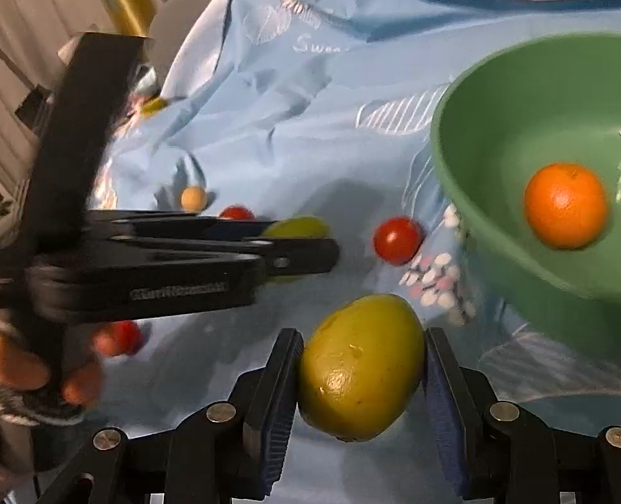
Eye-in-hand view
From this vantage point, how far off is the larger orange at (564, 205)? 16.2 cm
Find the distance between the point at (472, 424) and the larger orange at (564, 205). 14.0 cm
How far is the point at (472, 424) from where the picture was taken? 7.2 cm
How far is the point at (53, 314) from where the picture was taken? 11.1 cm
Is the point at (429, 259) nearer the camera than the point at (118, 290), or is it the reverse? the point at (118, 290)
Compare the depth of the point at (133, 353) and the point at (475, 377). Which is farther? the point at (133, 353)
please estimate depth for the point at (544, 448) 5.9 cm
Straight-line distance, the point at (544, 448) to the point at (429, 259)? 12.5 cm
